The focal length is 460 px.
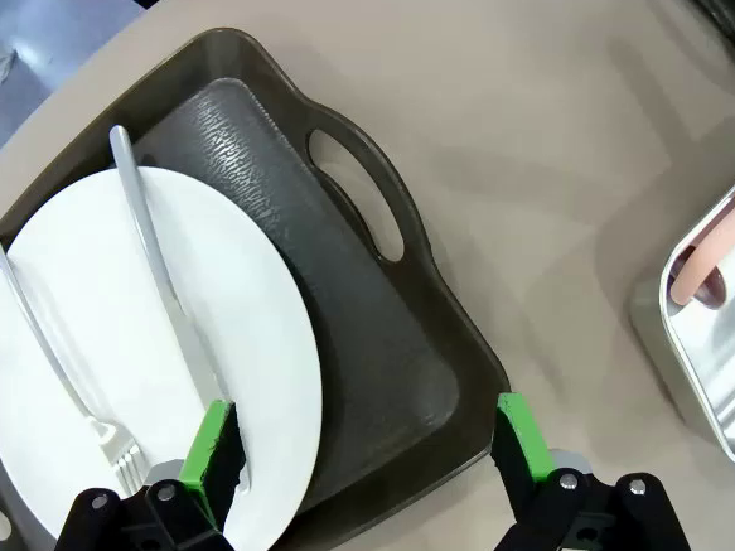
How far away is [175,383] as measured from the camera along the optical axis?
0.236 meters

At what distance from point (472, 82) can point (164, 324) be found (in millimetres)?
227

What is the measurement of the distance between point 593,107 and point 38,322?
37.7 centimetres

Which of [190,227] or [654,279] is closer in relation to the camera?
[654,279]

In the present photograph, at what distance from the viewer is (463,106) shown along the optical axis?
0.250 meters

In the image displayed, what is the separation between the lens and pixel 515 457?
0.110 meters

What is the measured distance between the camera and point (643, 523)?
73mm

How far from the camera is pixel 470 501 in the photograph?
0.225 metres

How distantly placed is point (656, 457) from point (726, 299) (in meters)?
0.100

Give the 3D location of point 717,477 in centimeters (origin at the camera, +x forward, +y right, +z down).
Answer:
(20.6, 22.1, 12.5)

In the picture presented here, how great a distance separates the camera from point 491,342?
234 mm

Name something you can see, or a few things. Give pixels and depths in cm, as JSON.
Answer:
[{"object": "dark tray", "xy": [373, 352], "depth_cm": 23.8}, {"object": "white plate", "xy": [97, 289], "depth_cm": 24.5}]

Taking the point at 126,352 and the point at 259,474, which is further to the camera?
the point at 126,352

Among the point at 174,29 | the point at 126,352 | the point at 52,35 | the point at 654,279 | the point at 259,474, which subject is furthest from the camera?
the point at 52,35

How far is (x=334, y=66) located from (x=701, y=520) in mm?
370

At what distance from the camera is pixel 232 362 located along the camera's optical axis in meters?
0.229

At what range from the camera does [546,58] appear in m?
0.249

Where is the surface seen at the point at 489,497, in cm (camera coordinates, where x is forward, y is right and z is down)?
(22.4, 6.7, 12.1)
